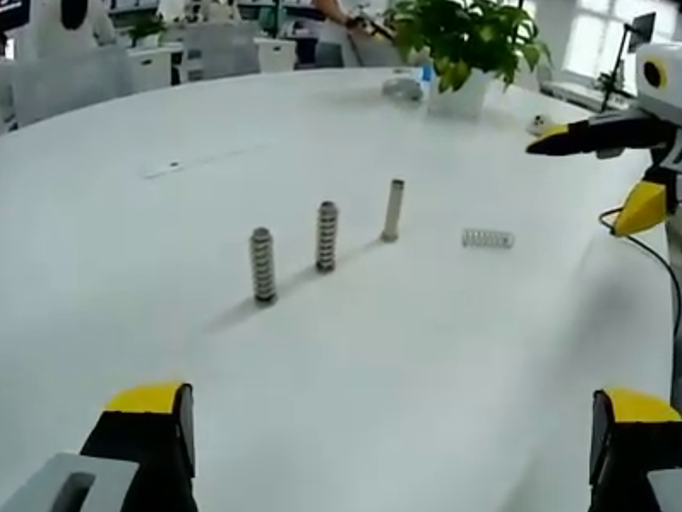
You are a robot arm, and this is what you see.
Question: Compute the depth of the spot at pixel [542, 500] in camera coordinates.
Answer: 13.8 cm

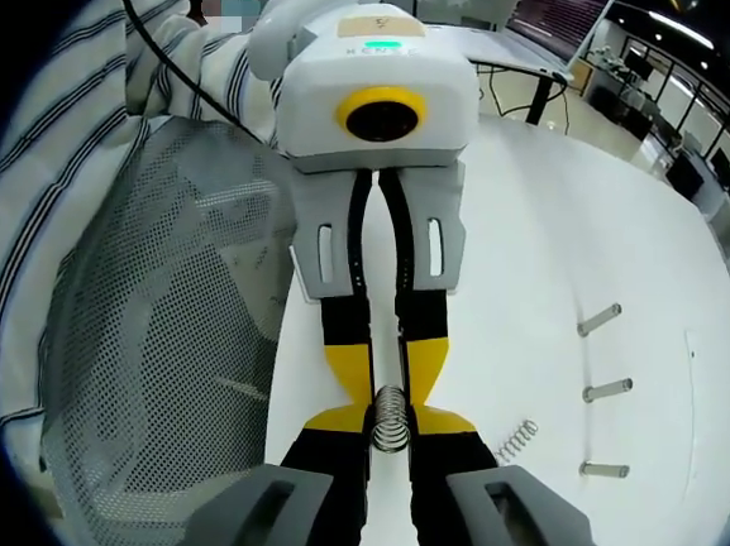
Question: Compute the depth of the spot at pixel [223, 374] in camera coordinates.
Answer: 19.8 cm

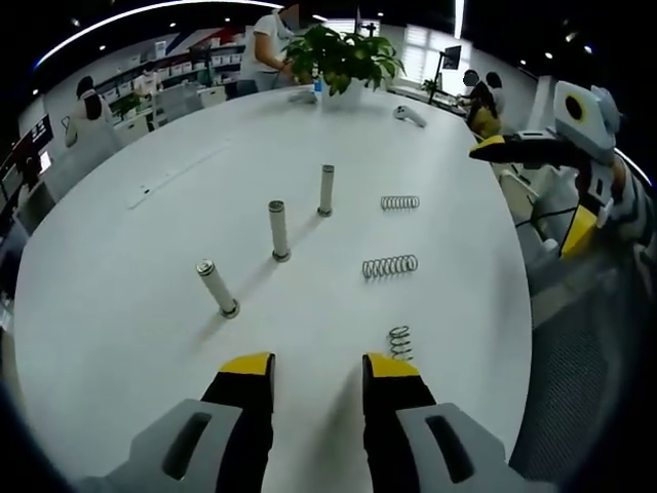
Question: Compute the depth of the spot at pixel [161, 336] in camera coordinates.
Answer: 13.6 cm

